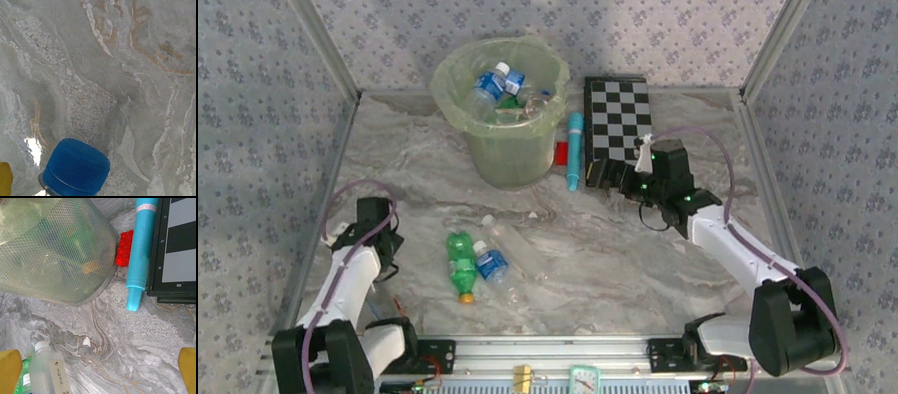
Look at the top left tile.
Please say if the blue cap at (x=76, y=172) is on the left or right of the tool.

left

